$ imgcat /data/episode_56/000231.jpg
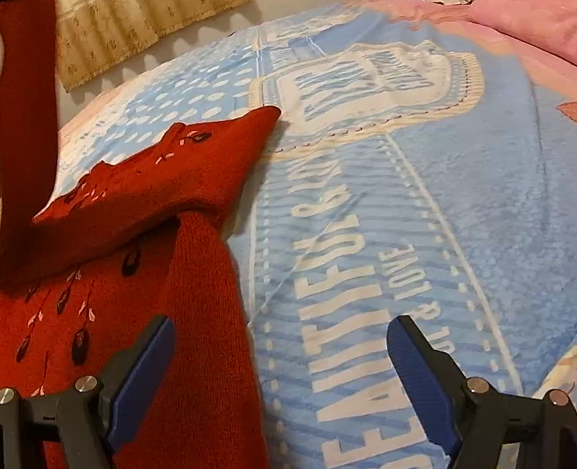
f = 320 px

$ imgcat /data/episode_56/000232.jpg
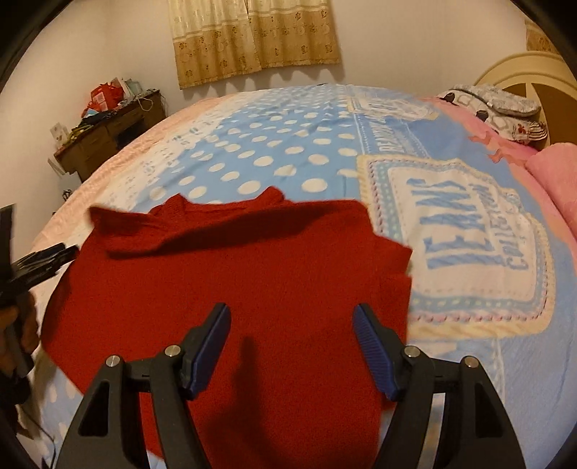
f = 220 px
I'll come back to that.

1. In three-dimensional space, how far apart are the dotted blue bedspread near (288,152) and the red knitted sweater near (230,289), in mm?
268 millimeters.
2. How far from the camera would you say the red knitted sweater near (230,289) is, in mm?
167 millimeters.
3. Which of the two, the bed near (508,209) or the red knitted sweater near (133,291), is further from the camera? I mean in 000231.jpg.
The red knitted sweater.
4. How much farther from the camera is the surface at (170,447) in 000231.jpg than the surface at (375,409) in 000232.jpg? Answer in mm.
25 millimeters.
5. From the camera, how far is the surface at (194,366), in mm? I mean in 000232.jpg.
65 millimeters.
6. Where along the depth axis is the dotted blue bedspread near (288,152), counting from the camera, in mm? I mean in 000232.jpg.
346 millimeters.
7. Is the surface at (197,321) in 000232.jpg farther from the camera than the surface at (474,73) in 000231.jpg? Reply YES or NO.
NO.
